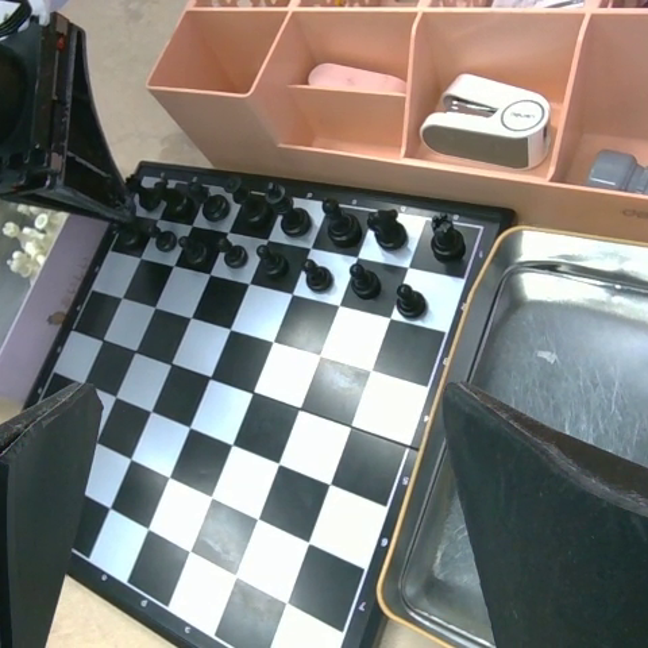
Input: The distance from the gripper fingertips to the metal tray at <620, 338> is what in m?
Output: ~0.221 meters
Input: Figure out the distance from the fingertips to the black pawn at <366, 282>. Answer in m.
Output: ~0.194 meters
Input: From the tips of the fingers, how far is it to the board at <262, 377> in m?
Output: ~0.196 meters
